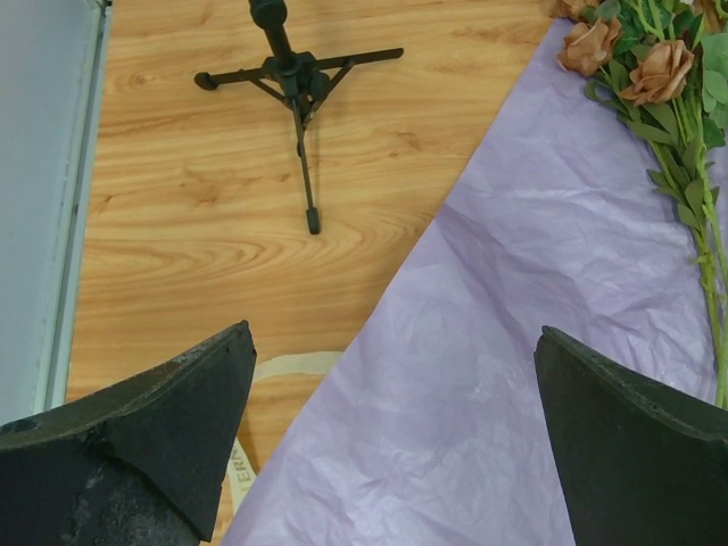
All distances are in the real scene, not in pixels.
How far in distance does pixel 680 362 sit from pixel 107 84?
554 mm

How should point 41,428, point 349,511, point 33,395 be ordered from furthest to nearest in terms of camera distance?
point 33,395, point 349,511, point 41,428

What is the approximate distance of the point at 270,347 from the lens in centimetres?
39.2

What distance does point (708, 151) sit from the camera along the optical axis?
38.8 cm

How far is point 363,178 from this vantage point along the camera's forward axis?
0.425 meters

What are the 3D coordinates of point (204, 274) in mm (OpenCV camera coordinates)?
(-131, 1, 417)

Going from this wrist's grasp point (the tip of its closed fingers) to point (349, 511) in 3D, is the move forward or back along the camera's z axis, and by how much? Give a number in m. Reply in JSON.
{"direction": "forward", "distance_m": 0.139}

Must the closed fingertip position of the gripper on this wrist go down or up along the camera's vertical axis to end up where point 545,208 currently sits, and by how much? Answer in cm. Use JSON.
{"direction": "up", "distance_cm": 7.2}

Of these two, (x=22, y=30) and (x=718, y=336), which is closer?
(x=718, y=336)

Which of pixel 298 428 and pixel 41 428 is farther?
pixel 298 428

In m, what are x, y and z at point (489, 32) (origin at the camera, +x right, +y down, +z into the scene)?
(0.118, -0.225, 0.452)

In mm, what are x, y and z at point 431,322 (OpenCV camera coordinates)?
(46, 33, 329)

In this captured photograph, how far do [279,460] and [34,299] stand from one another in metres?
0.313

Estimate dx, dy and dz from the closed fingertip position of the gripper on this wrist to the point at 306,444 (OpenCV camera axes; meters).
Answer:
(-0.043, 0.084, 0.148)

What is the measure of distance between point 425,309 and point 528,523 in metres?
0.149

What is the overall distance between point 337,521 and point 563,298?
0.224m

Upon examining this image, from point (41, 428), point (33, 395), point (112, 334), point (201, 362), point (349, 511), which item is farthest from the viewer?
point (33, 395)

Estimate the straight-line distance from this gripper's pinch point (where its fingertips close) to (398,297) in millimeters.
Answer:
188

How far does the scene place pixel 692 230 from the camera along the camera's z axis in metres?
0.368

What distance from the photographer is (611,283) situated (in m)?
0.370

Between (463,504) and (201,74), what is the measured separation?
1.360 ft

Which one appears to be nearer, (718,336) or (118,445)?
(118,445)

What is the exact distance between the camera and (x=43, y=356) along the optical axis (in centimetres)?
46.0

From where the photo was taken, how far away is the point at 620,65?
39.3cm

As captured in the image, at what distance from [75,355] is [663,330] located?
462mm

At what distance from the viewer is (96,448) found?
0.073 metres

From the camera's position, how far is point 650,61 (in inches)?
13.87
